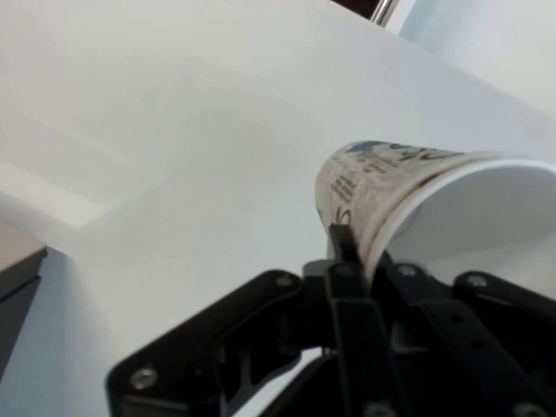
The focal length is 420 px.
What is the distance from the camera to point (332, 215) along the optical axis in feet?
0.632

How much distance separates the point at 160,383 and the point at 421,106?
0.287 m

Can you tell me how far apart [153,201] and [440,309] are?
11.07 inches

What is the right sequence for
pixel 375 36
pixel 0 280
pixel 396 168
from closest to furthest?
pixel 396 168
pixel 0 280
pixel 375 36

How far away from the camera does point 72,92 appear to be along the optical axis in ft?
1.084

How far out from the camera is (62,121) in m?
0.335

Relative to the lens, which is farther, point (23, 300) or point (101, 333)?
point (101, 333)

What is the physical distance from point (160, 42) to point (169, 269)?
0.180 m

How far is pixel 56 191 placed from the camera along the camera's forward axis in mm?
347

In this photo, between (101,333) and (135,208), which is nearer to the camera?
(135,208)

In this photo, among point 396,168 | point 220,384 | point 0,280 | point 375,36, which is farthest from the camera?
point 375,36

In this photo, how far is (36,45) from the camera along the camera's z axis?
0.326m

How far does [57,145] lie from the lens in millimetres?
338

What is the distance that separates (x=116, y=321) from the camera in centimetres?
37.0

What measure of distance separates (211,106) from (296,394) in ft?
0.897

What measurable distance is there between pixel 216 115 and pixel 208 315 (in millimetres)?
244

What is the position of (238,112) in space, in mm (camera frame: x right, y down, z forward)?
(-30, -73, 324)

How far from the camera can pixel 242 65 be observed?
0.318 metres

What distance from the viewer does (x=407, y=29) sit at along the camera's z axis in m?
0.433

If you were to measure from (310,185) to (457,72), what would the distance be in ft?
0.440

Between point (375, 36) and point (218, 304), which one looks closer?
point (218, 304)

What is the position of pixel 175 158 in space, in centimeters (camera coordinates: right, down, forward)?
(-8.1, -3.9, 33.5)

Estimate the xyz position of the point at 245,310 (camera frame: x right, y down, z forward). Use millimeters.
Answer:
(-8, 26, 106)
